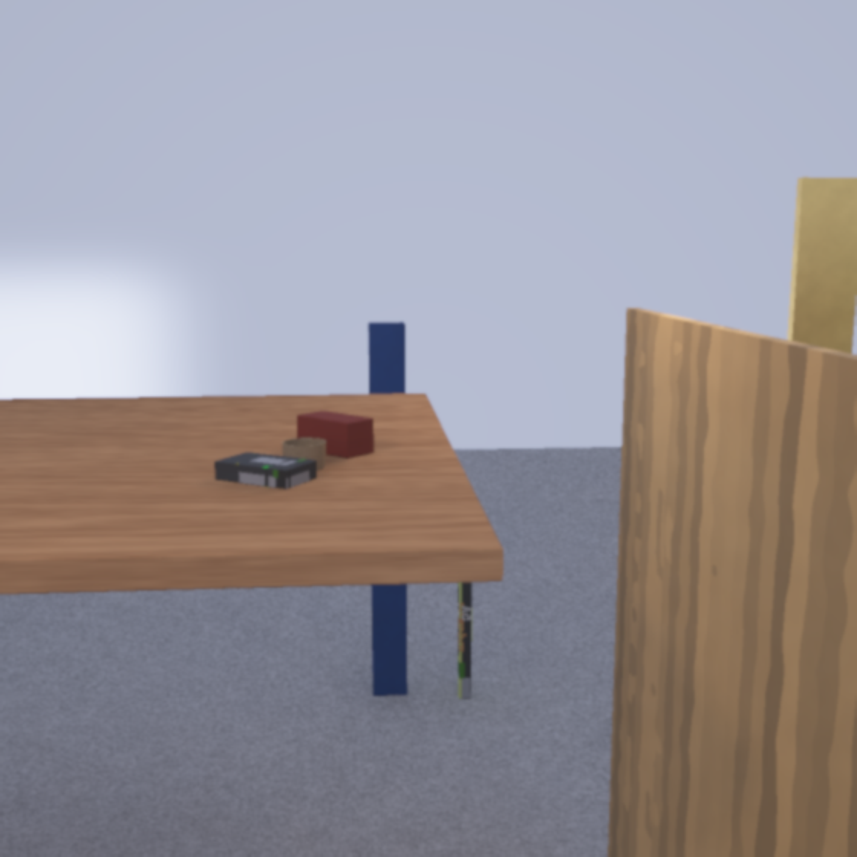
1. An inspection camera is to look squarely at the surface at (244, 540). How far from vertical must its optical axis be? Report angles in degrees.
0
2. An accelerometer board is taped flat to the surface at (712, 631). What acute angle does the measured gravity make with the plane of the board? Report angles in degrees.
0
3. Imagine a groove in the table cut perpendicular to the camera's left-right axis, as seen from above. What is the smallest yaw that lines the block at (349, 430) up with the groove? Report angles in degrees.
49
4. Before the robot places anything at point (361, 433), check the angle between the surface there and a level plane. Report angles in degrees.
90
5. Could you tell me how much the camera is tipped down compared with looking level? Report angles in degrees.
10
